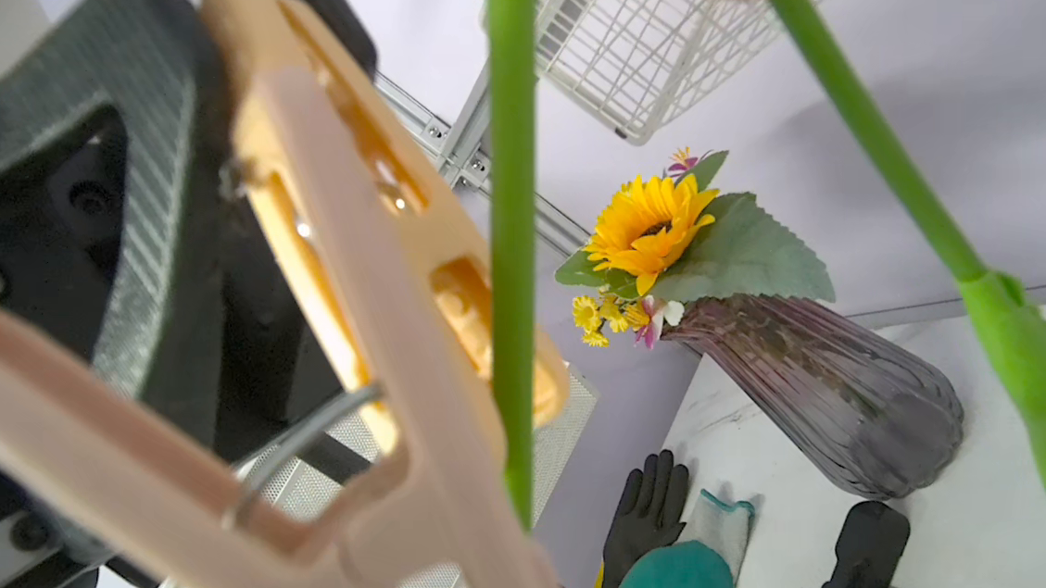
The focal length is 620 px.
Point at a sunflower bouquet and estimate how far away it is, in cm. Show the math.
Position in the image: (687, 243)
Opposite edges: (556, 277), (775, 220)
Apparent size = sqrt((775 - 556)^2 + (277 - 220)^2) = 226 px
Physical size: about 12.7 cm
Distance = focal length * physical size / apparent size = 620 * 12.7 / 226 = 34.8 cm
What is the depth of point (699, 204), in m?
0.343
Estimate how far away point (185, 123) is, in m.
0.065
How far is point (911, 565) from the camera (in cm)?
40.2
